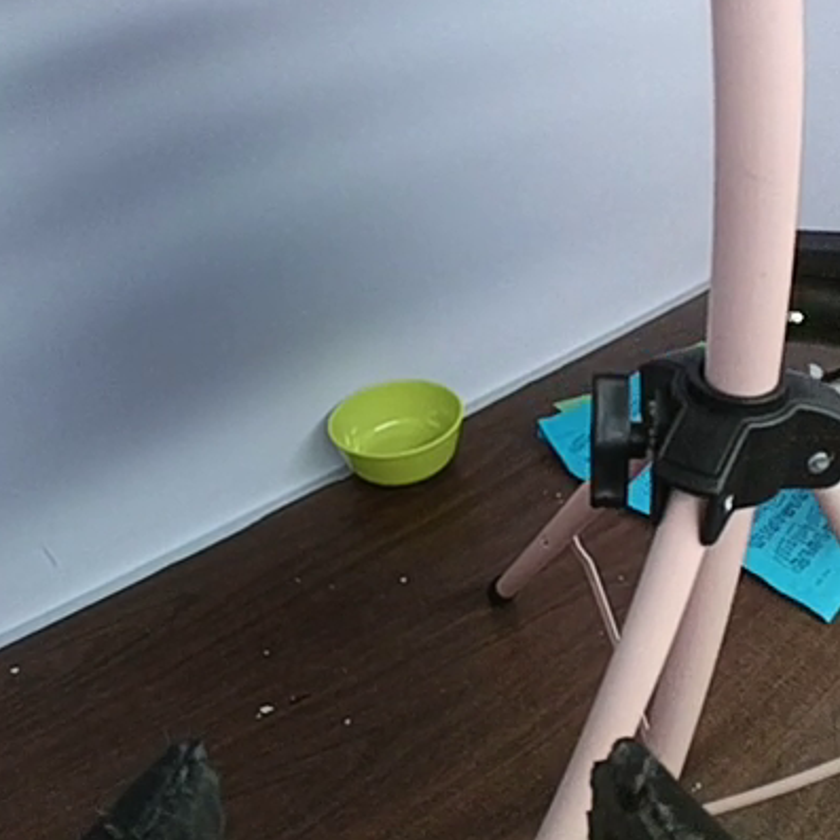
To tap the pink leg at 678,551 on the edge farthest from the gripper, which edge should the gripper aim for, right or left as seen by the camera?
right

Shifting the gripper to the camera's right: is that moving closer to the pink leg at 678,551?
yes

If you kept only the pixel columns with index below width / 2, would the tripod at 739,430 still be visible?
no

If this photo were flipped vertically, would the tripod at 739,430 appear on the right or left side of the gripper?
right

